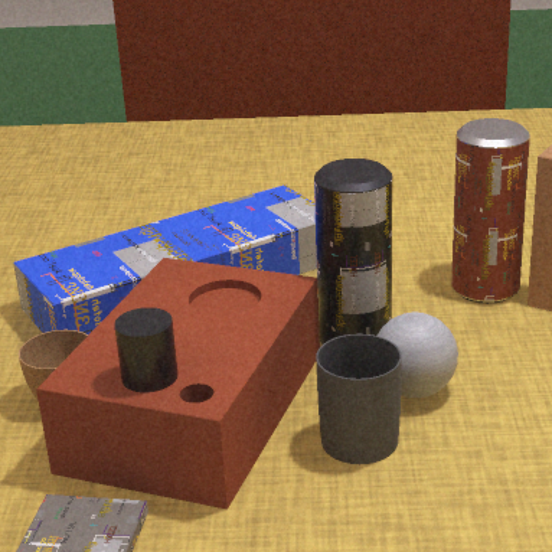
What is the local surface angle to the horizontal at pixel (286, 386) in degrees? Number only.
90
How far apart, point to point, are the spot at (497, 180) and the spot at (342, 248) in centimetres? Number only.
13.5
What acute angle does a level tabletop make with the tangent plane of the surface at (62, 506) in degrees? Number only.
0
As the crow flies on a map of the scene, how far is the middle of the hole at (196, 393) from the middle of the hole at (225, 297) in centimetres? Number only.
11.4
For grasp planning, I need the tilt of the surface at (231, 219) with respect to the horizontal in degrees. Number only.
0
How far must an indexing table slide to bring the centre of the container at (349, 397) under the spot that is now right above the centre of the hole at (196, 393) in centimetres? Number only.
10.2
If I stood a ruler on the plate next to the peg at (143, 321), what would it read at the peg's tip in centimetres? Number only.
3.8
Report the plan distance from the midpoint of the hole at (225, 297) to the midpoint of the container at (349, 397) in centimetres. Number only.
11.6
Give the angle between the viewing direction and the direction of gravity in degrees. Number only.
62
